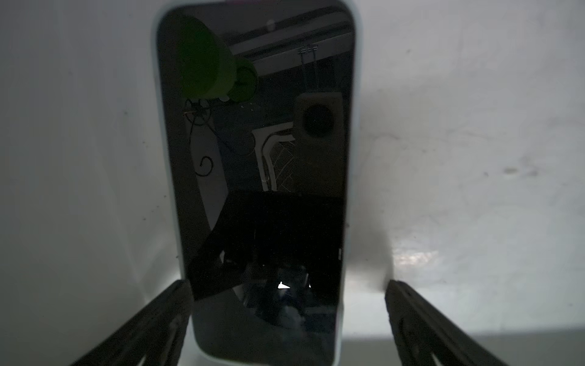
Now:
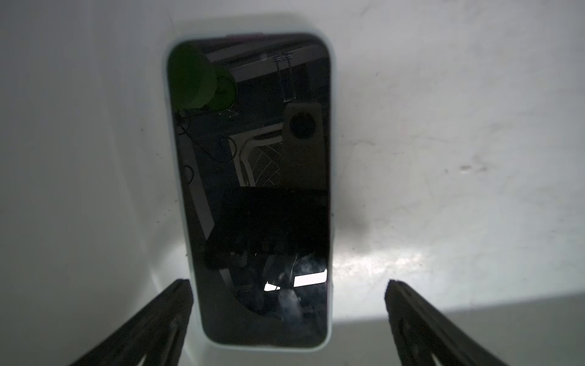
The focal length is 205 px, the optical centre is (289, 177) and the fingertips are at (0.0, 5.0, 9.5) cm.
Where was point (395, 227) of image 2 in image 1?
[418, 237]
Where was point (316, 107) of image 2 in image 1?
[335, 98]
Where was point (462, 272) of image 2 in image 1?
[494, 292]
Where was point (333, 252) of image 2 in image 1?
[346, 266]
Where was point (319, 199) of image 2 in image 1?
[333, 208]
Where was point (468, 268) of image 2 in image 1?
[501, 289]
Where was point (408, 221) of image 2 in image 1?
[434, 231]
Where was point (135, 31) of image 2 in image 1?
out of view
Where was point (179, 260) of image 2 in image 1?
[171, 262]
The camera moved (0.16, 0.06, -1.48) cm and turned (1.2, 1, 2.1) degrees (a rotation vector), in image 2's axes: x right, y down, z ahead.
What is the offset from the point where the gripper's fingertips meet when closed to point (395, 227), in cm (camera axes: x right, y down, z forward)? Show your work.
Same point in image 1: (418, 237)
Lens distortion: small
With the camera's turn undone = (418, 237) rotated by (-1.2, -1, -2.1) degrees = (416, 236)
Disparity in x = 416 - 395 = 21 px
Pixels from centre = 416 - 289 = 127 px
Depth = (focal length · move right - pixels from centre · move ahead) / disparity = (205 · 0.16 - 127 · (-1.48)) / 21 = (32.8 - (-187.96)) / 21 = 220.76 / 21 = 10.5 cm
Right of the camera ≈ 5.4 cm
Down from the camera ≈ 2.4 cm
Offset = (right, down, depth) - fingertips = (5.4, 2.4, 10.5) - (0.0, 5.0, 9.5) = (5.4, -2.6, 1.0) cm
Is that point where the fingertips would close? no
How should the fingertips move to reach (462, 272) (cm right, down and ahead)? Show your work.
Same point in image 1: (494, 292)
Lens distortion: small
With the camera's turn undone = (494, 292) rotated by (-1.2, -1, -2.1) degrees = (493, 288)
Disparity in x = 493 - 462 = 31 px
Pixels from centre = 493 - 289 = 204 px
Depth = (focal length · move right - pixels from centre · move ahead) / disparity = (205 · 0.16 - 204 · (-1.48)) / 31 = (32.8 - (-301.92)) / 31 = 334.72 / 31 = 10.8 cm
Right of the camera ≈ 9.2 cm
Down from the camera ≈ 4.7 cm
Offset = (right, down, depth) - fingertips = (9.2, 4.7, 10.8) - (0.0, 5.0, 9.5) = (9.2, -0.3, 1.3) cm
Is that point where the fingertips would close? no
